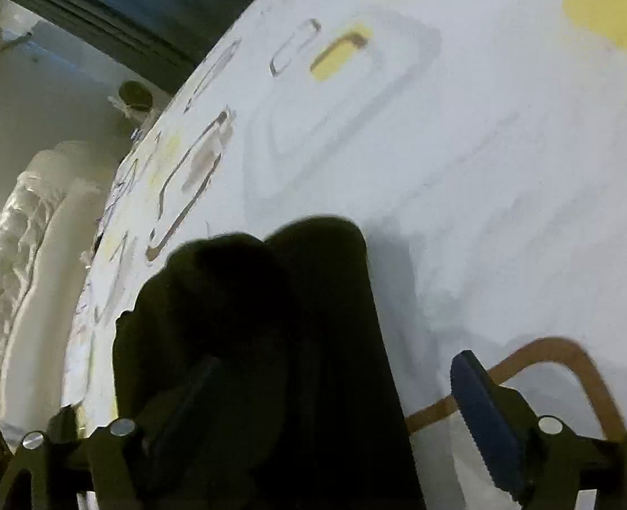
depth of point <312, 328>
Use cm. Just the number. 15.8
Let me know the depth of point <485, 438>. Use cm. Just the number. 7.7
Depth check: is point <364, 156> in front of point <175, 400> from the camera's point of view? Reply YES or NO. NO
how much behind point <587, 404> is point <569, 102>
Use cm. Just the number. 4.3
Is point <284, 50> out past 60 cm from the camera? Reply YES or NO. NO
